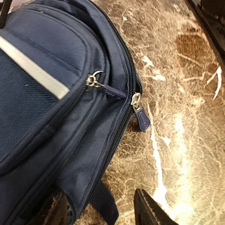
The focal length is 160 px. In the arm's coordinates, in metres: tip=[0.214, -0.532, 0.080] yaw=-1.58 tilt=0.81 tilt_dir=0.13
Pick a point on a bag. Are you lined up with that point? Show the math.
Bag: pixel (21, 107)
Spot straight below the gripper: (109, 189)
Gap right in the image ≈ -0.058 m
Gap up in the image ≈ 0.062 m
Image right, in the arm's axes = (cos(yaw), sin(yaw)) = (cos(-1.58), sin(-1.58)) = (-0.009, -1.000)
Image up, in the arm's axes = (-sin(yaw), cos(yaw)) = (1.000, -0.009)
Move = gap right × image right + gap up × image up = -0.058 × (-0.009, -1.000) + 0.062 × (1.000, -0.009) = (0.063, 0.057) m
New position = tip + move = (0.214, -0.532) + (0.063, 0.057) = (0.277, -0.475) m
Distance to move = √(0.063² + 0.057²) = 0.085 m
Lined up (within 0.02 m)? 0.085 ≥ 0.02, so no
